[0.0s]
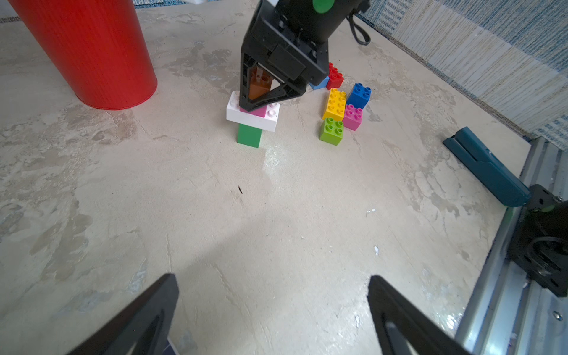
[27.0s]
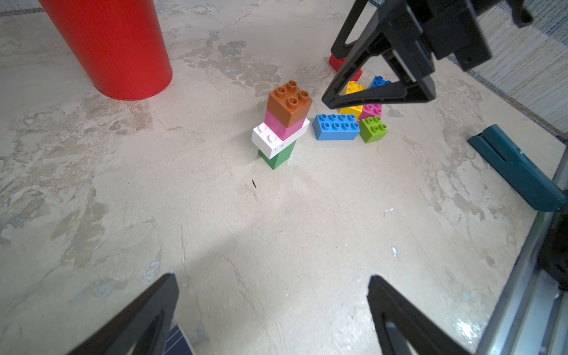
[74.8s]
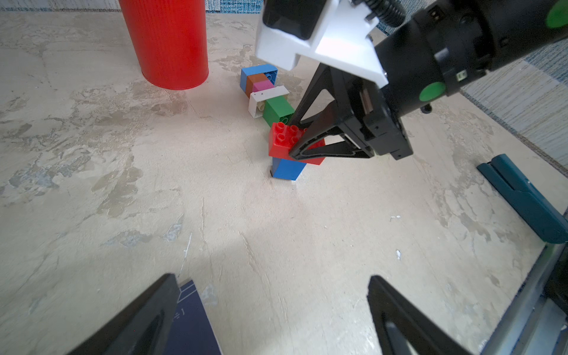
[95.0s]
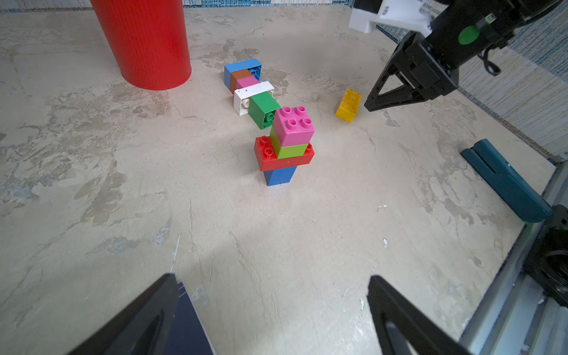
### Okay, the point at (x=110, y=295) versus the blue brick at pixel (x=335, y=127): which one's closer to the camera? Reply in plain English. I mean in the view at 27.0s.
Looks like the point at (x=110, y=295).

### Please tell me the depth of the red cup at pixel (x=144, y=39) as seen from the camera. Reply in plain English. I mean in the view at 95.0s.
Looks like 255mm.

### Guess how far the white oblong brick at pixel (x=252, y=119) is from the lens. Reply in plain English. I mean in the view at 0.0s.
Approximately 249mm.

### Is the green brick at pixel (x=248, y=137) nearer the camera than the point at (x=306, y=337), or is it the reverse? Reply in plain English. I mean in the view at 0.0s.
The point at (x=306, y=337) is in front.

